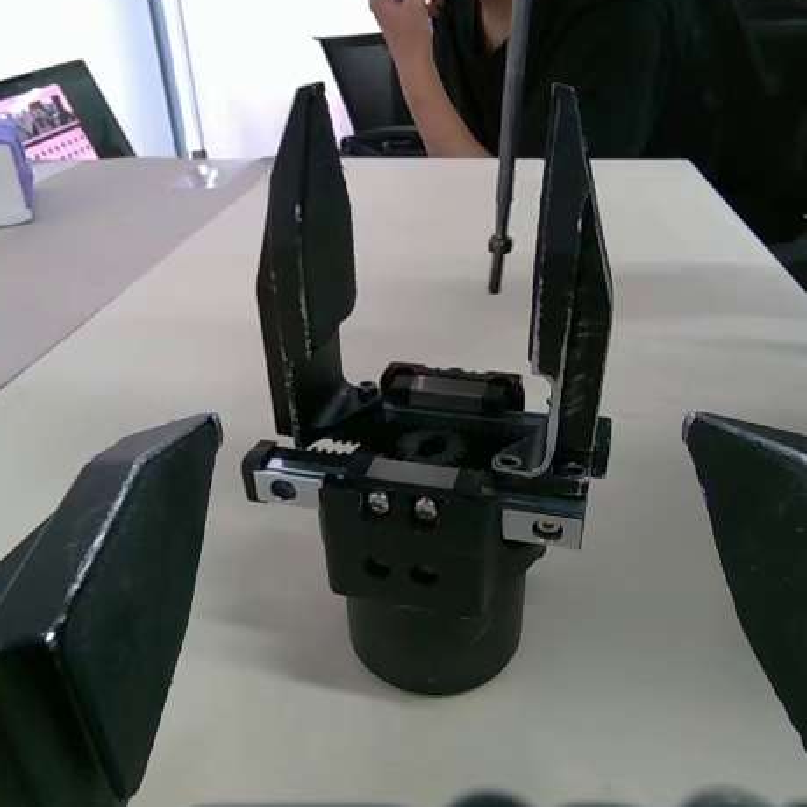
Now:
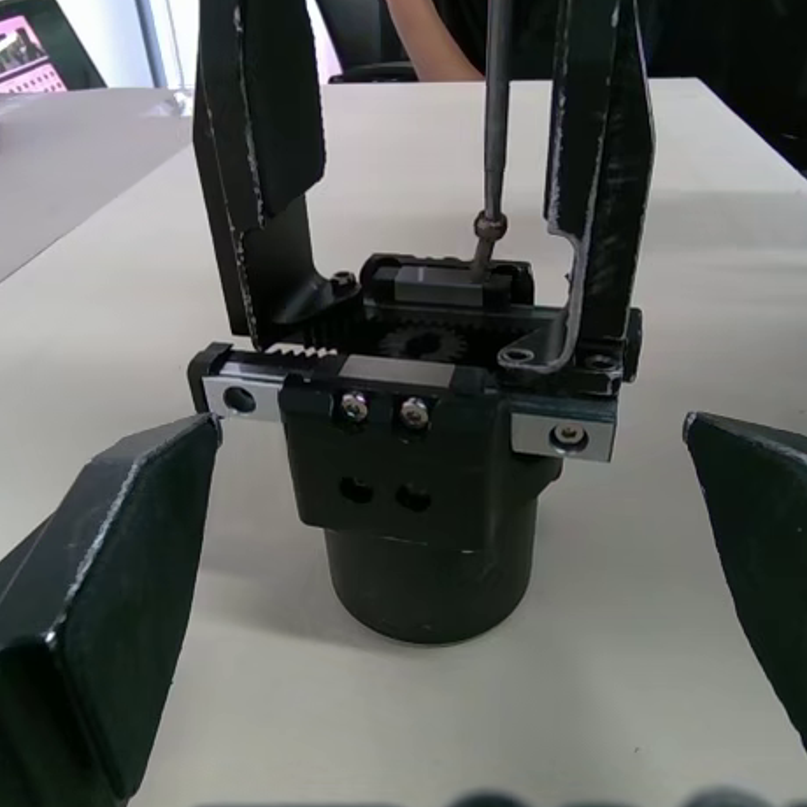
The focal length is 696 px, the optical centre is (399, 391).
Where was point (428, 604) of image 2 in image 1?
[433, 660]
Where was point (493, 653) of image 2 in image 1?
[487, 703]
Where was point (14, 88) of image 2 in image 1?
[47, 151]
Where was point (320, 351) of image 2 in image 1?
[347, 446]
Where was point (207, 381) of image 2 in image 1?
[257, 474]
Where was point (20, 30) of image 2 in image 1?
[54, 97]
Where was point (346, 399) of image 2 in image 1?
[372, 497]
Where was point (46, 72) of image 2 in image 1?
[76, 136]
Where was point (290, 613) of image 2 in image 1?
[314, 665]
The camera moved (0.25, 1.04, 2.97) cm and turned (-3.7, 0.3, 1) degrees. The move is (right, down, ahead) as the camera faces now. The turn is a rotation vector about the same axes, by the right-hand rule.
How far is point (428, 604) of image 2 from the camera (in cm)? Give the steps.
Match in image 1: (433, 660)
Lens distortion: small
With the camera's turn undone = (433, 660) rotated by (3.7, -0.3, -1) degrees = (433, 609)
Parallax in x = 433 - 428 = 5 px, too small to triangulate
Estimated depth ≈ 13.6 cm
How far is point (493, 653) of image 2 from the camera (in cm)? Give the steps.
Match in image 1: (487, 703)
Lens distortion: small
With the camera's turn undone = (487, 703) rotated by (3.7, -0.3, -1) degrees = (486, 649)
Parallax in x = 486 - 493 = -7 px, too small to triangulate
Estimated depth ≈ 14.3 cm
